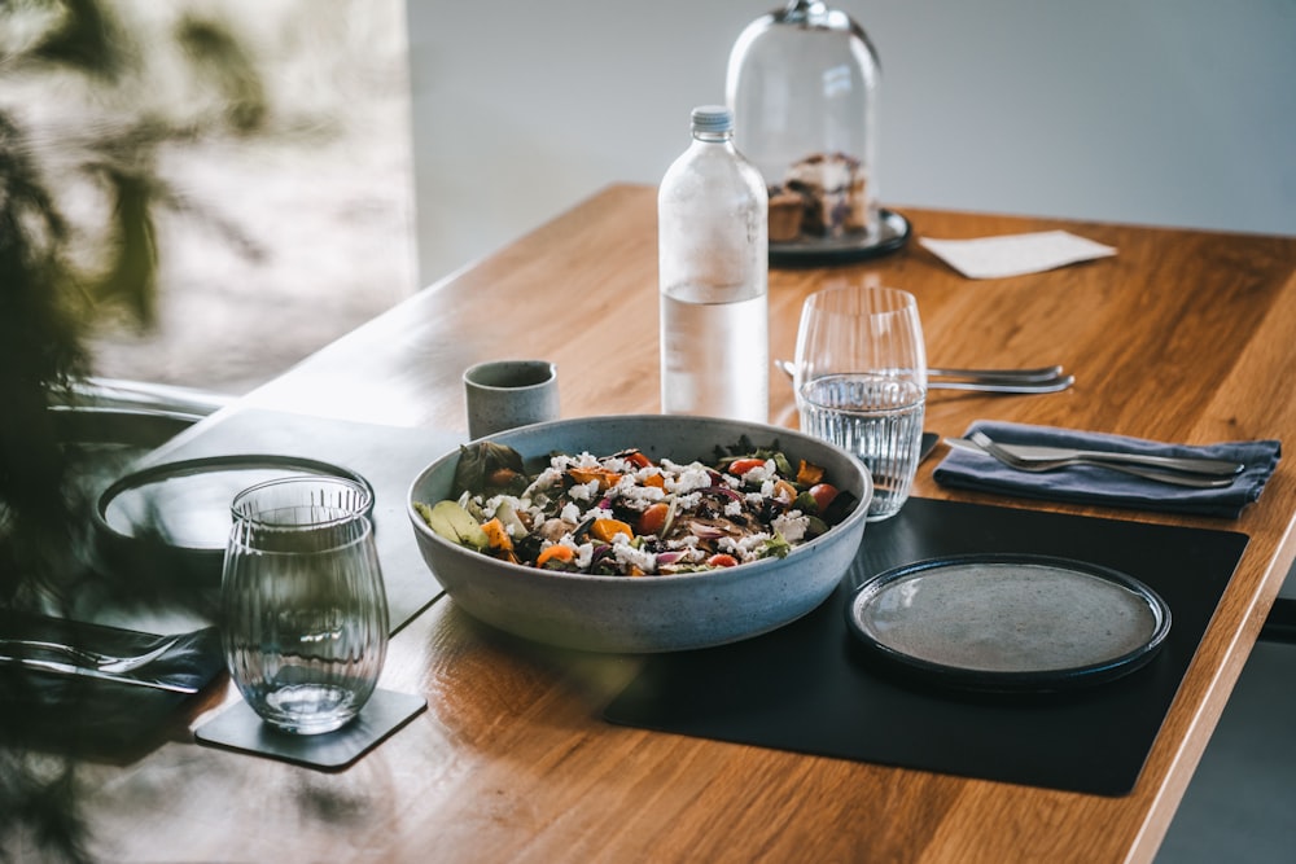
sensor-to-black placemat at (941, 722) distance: 1.29 m
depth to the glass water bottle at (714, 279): 1.68 m
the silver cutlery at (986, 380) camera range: 1.84 m
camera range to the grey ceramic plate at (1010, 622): 1.39 m
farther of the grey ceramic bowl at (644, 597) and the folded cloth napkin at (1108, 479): the folded cloth napkin
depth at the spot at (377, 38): 0.75 m
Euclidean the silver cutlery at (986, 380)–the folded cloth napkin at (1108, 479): 0.25 m
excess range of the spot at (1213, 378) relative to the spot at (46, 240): 1.09 m
